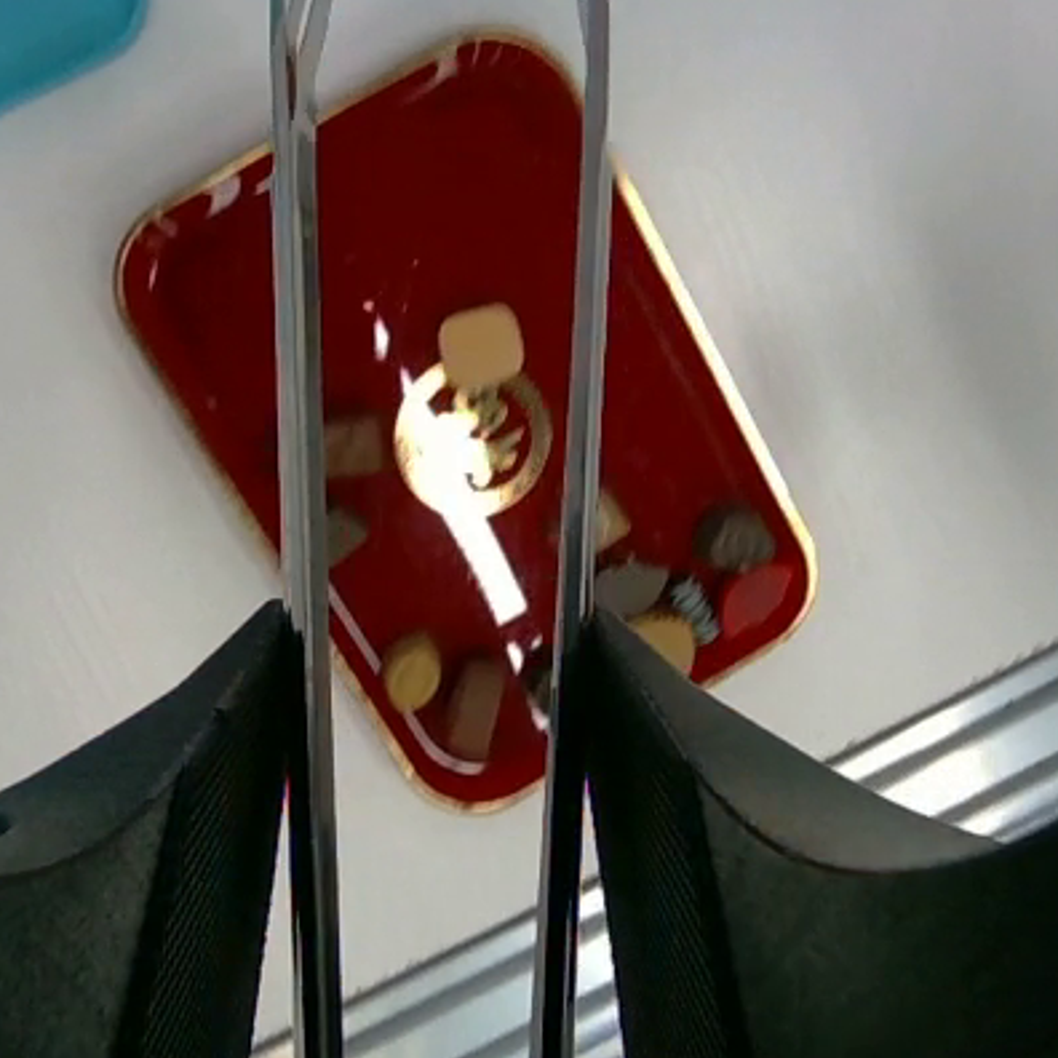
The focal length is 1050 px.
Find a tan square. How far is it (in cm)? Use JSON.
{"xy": [479, 340], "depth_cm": 36.0}
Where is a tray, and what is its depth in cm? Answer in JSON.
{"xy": [204, 255], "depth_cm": 35.6}
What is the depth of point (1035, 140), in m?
0.38
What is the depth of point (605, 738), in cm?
11.5
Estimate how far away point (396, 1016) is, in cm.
40.9
